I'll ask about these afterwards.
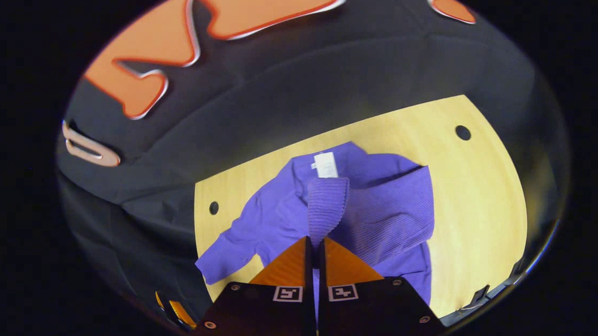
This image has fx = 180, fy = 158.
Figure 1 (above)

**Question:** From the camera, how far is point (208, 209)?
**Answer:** 56.3 centimeters

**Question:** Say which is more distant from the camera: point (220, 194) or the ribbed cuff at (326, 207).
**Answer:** point (220, 194)

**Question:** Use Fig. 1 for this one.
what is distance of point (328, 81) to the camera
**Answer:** 27.0 centimeters

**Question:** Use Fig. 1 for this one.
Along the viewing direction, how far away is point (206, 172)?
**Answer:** 54.4 centimeters

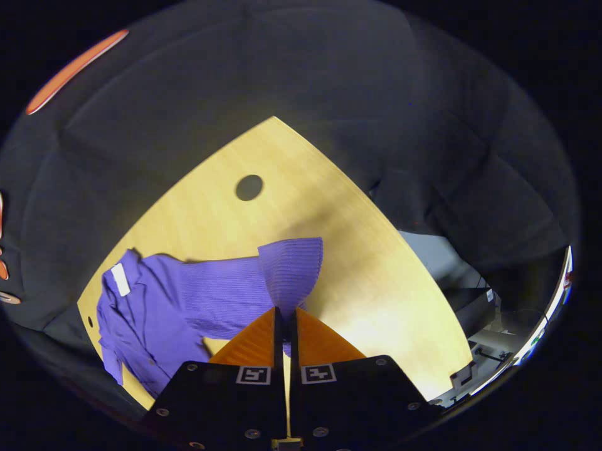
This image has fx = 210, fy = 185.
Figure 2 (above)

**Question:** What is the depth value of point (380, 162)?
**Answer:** 69.2 centimeters

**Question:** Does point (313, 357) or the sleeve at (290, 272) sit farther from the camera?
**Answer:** the sleeve at (290, 272)

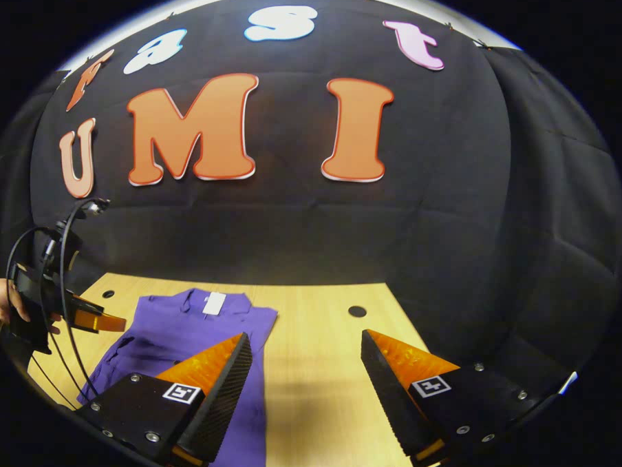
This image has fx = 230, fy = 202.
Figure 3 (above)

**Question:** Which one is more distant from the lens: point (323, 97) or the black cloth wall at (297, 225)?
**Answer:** the black cloth wall at (297, 225)

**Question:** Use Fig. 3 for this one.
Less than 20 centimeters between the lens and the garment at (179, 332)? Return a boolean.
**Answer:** false

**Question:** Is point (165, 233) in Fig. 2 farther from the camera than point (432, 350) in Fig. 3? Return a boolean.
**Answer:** false

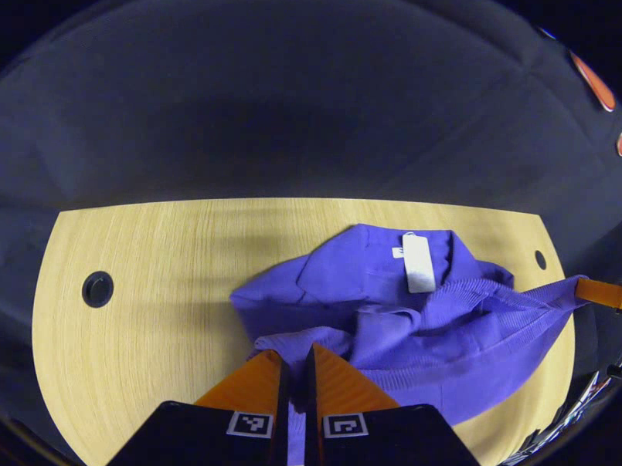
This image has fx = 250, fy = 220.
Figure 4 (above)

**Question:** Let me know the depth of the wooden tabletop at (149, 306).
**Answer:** 24.9 centimeters

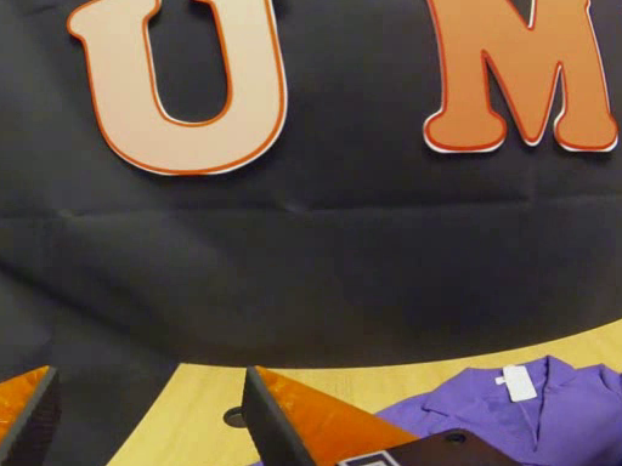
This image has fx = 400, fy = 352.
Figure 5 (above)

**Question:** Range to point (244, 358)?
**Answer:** 66.1 centimeters

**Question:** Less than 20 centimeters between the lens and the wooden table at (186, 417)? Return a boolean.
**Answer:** false

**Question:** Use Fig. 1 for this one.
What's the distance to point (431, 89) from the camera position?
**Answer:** 32.5 centimeters

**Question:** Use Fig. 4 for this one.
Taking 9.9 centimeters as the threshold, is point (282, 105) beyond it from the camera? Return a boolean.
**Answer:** true

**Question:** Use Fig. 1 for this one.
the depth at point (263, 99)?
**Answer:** 28.2 centimeters

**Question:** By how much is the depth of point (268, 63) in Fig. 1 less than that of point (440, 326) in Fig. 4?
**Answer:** 3.9 centimeters

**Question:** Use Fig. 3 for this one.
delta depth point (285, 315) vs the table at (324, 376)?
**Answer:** 20.8 centimeters

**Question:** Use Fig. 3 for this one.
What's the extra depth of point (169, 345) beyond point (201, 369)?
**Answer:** 28.4 centimeters

